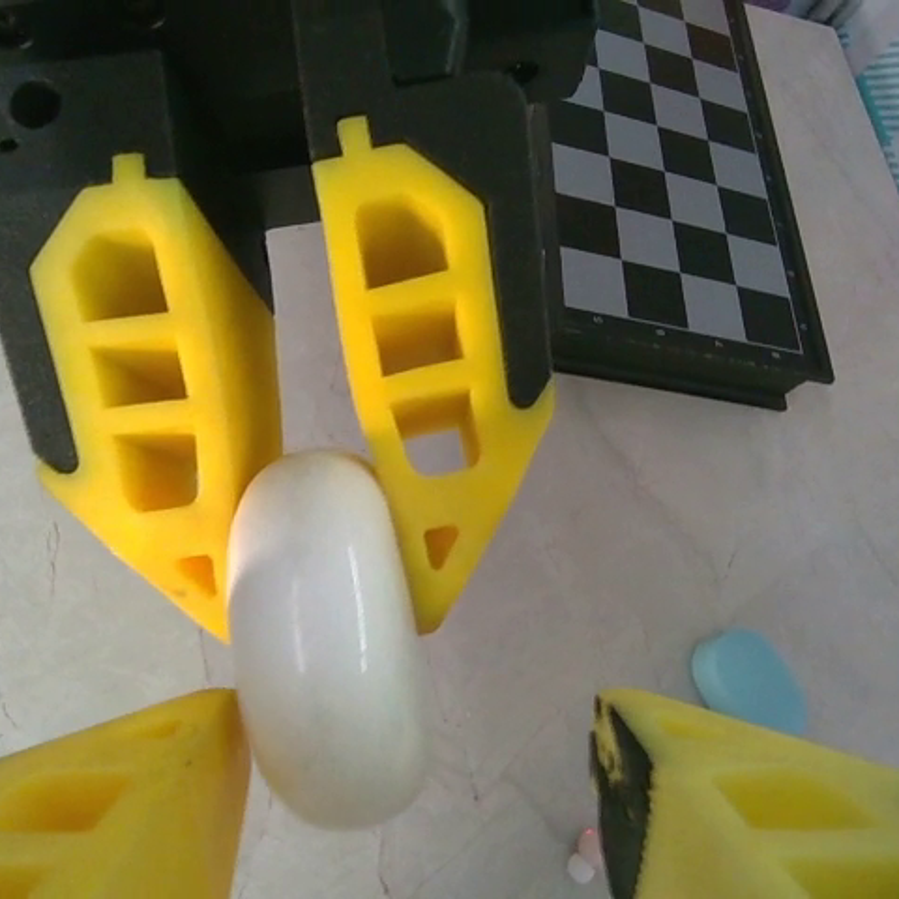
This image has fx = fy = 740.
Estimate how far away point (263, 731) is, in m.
0.08
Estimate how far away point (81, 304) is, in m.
0.09
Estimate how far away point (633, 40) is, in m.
0.52
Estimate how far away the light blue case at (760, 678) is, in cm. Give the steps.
True size ~ 5.8 cm
Endpoints: (691, 656), (803, 693)
Apparent size = sqrt((803 - 691)**2 + (693 - 656)**2) = 118 px
Distance = focal length * true size / apparent size = 740 * 5.8 / 118 = 36.4 cm
